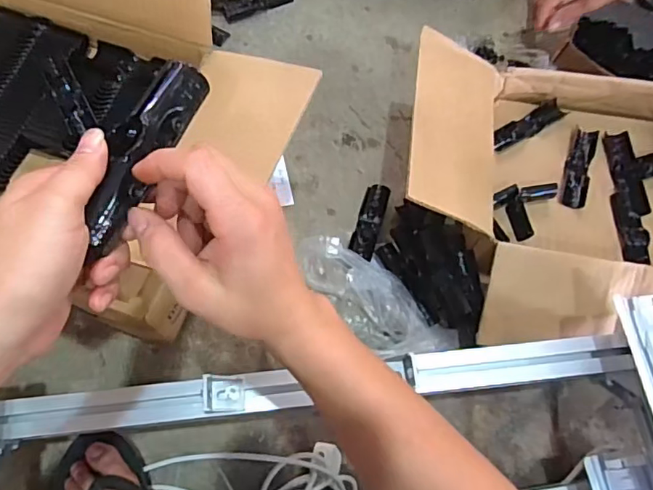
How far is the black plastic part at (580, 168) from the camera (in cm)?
75.1
